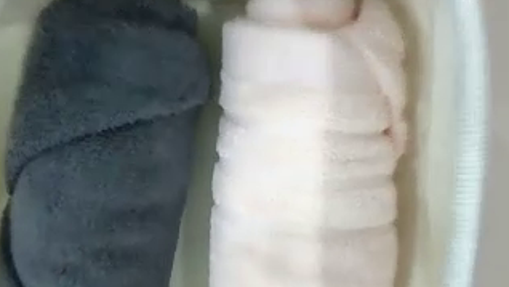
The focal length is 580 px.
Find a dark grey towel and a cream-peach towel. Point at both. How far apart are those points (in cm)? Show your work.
Dark grey towel: at (101, 189), depth ≈ 21.9 cm
Cream-peach towel: at (306, 218), depth ≈ 20.9 cm
Difference in the image plane ≈ 7.7 cm
Depth difference = 21.9 − 20.9 = 1.0 cm
Total distance = √(difference in the image plane² + depth difference²) = √(7.7² + 1.0²) = 7.8 cm
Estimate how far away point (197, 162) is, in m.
0.274
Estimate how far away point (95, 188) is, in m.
0.219
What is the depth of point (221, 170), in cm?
22.8
